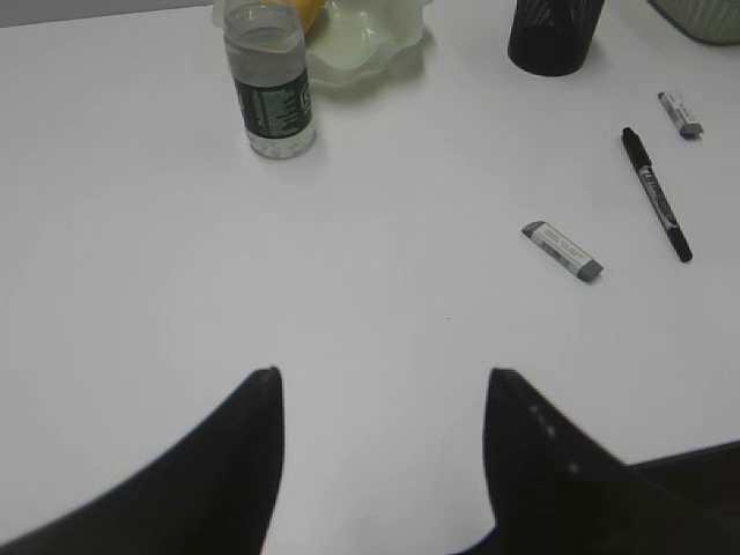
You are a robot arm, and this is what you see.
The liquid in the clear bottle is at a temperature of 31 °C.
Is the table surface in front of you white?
Yes, the table surface is white.
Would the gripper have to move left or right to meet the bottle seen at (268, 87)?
Left.
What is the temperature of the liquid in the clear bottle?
The liquid in the clear bottle is at 31 °C.
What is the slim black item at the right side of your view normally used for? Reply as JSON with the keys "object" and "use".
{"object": "marker pen", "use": "writing or drawing"}
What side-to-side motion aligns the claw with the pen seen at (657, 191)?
Right: 0.226 m.
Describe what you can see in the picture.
Two dark gripper fingers reach over a white table holding a clear bottle with a dark green label, a pale wavy-edged bowl with something yellow in it, a black container, a black marker and two small grey-and-white bars.
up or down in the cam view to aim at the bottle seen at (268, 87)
Up.
